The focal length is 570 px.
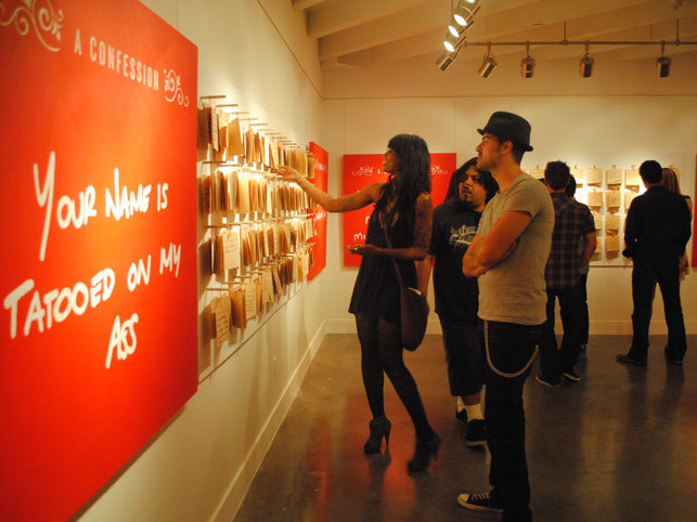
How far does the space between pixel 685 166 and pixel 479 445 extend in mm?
4812

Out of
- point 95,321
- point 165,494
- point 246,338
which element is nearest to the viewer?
point 95,321

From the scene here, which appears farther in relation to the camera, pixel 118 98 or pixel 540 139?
pixel 540 139

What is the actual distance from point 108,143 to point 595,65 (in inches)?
249

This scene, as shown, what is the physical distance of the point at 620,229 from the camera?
20.9 ft

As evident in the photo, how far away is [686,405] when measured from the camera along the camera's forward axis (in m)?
4.00

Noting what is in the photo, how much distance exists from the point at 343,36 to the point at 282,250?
9.72ft

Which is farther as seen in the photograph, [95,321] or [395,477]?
[395,477]

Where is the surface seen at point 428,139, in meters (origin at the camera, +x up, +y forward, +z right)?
(1.36, 6.36, 0.89)

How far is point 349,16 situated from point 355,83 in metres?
1.81

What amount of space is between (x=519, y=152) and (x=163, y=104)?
1.37m

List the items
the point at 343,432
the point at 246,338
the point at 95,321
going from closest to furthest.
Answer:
the point at 95,321, the point at 246,338, the point at 343,432

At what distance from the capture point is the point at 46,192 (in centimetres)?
101

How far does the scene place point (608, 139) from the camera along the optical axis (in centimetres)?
635

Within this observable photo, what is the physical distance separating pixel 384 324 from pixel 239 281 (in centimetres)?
83

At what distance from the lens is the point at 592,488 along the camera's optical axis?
278 centimetres

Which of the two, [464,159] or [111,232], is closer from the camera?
[111,232]

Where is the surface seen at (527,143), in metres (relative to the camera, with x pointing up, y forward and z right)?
(0.46, 2.24, 0.70)

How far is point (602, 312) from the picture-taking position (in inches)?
253

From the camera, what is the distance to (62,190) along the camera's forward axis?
107cm

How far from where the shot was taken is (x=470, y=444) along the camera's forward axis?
127 inches

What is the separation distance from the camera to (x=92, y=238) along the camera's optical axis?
1.19 meters

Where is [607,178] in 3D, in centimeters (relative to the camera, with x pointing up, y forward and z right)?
(91, 630, 284)
